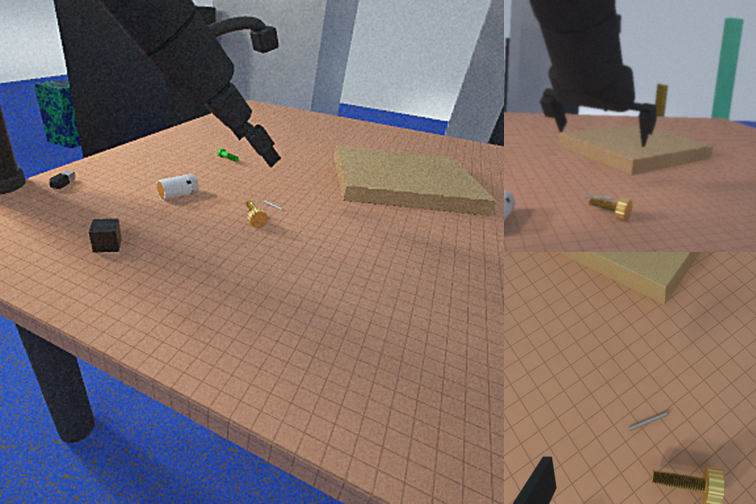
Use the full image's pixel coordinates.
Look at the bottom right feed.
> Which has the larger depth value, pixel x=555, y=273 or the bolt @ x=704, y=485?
pixel x=555, y=273
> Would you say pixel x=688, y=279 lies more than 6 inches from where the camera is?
yep
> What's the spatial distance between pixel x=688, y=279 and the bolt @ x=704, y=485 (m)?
0.220 metres
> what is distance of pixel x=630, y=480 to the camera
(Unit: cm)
21.1 centimetres
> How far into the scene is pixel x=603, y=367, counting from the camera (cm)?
24.9 centimetres
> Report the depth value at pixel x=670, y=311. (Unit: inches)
10.4 inches
